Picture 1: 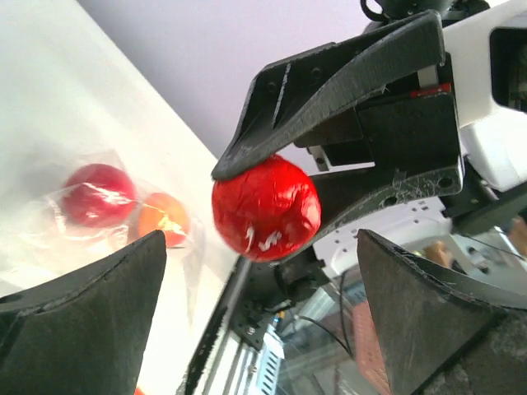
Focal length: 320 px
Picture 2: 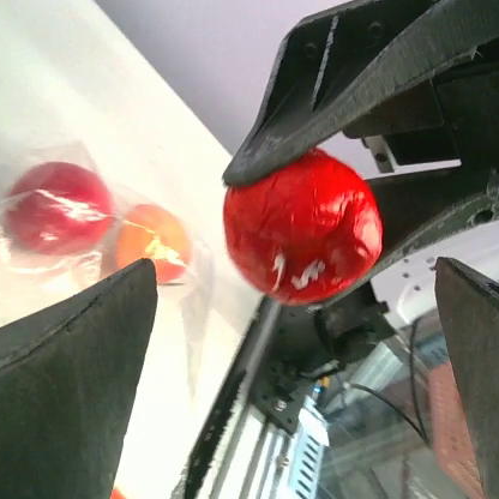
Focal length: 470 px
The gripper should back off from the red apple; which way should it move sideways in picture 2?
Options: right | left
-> right
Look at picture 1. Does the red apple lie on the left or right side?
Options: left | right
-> left
